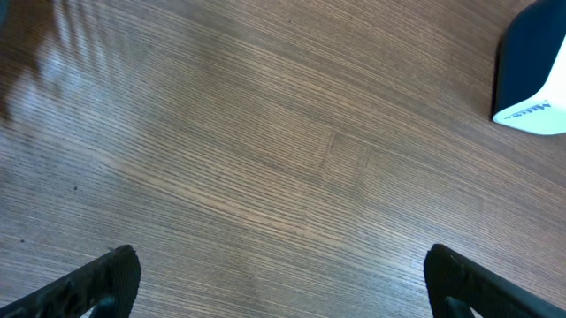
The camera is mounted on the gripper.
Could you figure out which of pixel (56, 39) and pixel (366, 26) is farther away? Pixel (366, 26)
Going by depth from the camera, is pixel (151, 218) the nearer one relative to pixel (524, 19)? Yes
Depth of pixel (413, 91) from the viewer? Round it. 28 cm
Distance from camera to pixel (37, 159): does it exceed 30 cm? No
